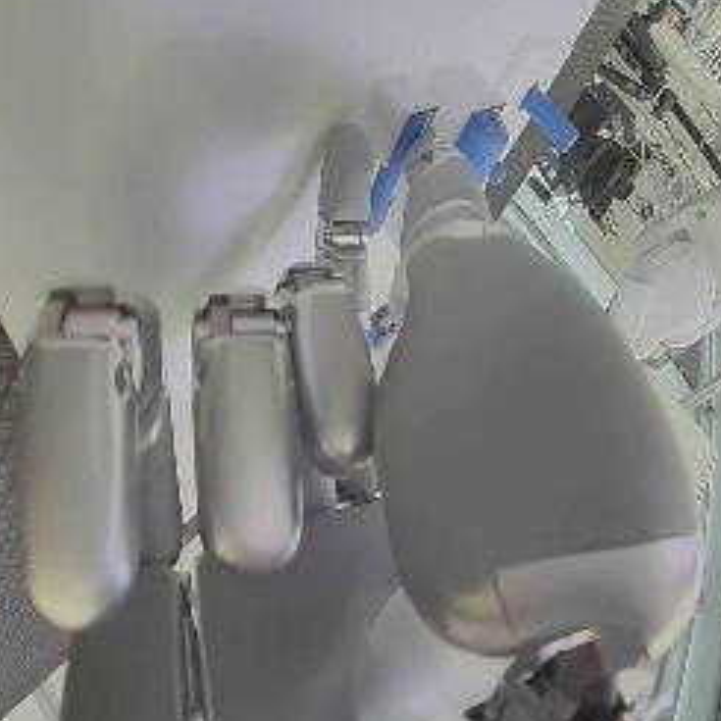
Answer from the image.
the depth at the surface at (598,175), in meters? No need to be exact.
1.55 m.
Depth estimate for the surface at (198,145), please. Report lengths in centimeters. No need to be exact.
About 8 cm.
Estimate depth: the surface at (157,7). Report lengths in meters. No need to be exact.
Close to 0.05 m.
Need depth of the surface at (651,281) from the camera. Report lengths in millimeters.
The surface at (651,281) sits about 340 mm away.
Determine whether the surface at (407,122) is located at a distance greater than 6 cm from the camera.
yes
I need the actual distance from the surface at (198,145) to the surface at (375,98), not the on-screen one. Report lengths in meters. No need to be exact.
My estimate is 0.06 m.
